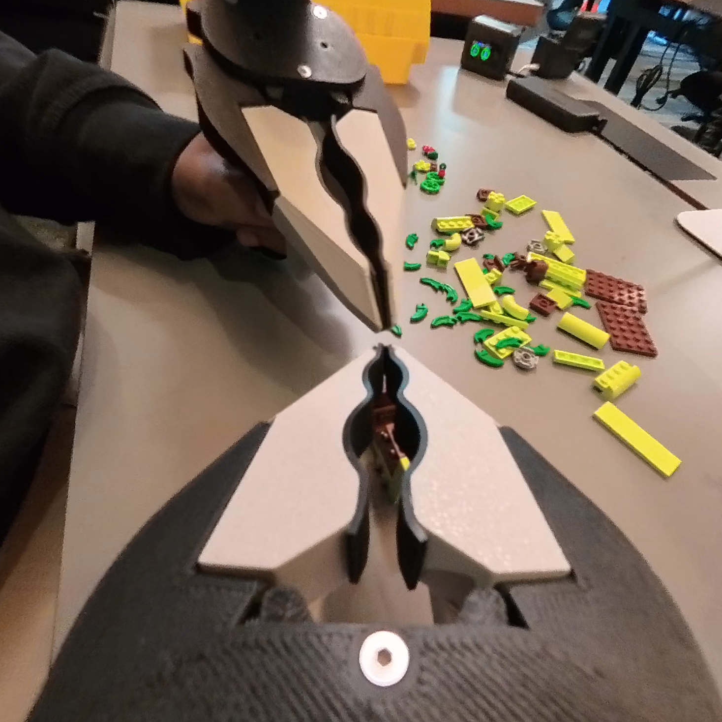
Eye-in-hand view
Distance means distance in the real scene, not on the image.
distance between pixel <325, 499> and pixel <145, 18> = 0.768 m
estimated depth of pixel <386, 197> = 0.176 m
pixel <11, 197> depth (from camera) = 0.253 m
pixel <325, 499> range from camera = 0.075 m
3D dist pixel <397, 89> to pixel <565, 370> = 0.489 m
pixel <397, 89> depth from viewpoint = 0.555 m
